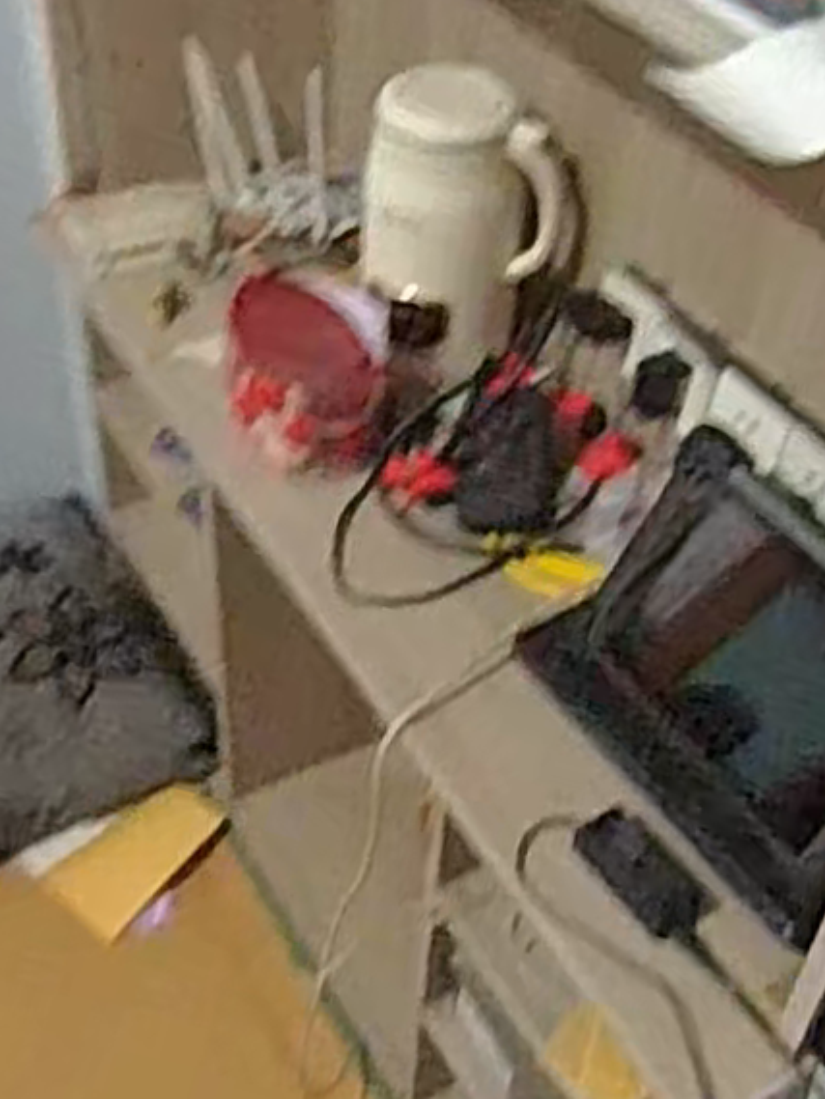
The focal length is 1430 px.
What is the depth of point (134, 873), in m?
1.813
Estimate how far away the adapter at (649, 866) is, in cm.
103.0
